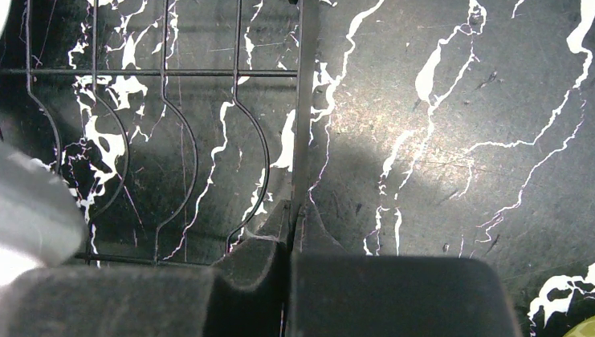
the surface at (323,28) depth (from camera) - 6.9 inches
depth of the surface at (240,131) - 7.3 inches
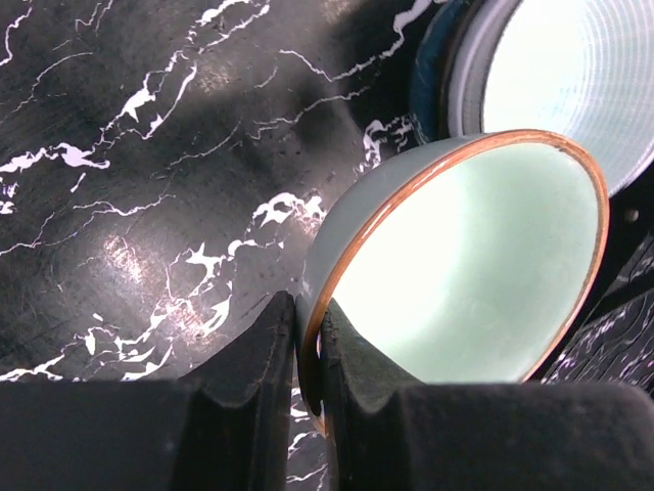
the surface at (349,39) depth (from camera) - 9.4 inches
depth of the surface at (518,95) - 7.7 inches
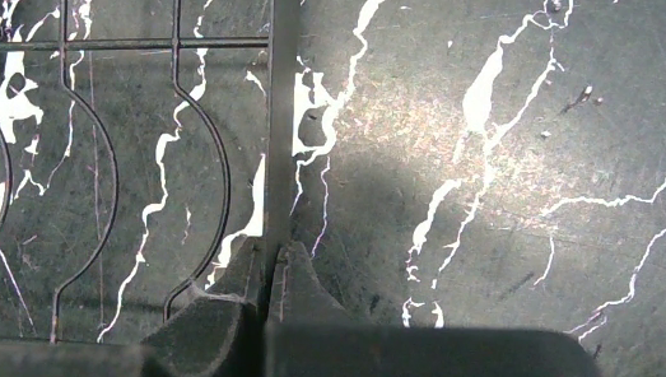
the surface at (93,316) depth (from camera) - 7.3 inches
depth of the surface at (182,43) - 7.2 inches
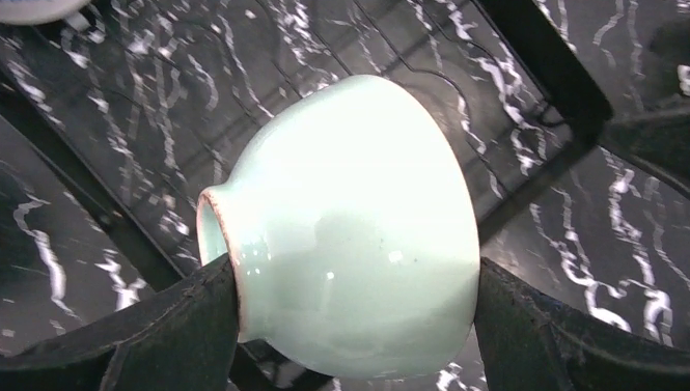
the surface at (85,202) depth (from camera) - 9.9 inches
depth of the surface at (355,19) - 13.2 inches
